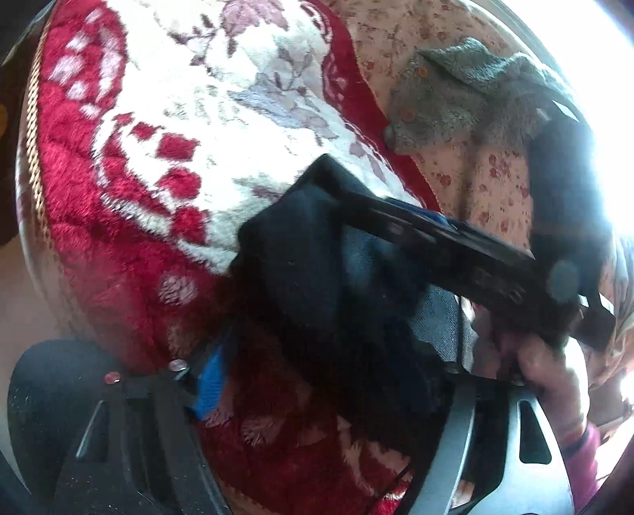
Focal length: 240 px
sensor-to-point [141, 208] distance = 0.100m
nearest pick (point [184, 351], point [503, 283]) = Point [503, 283]
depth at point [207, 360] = 0.077m
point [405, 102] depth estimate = 0.368m
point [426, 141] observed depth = 0.370m
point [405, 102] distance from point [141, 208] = 0.463m
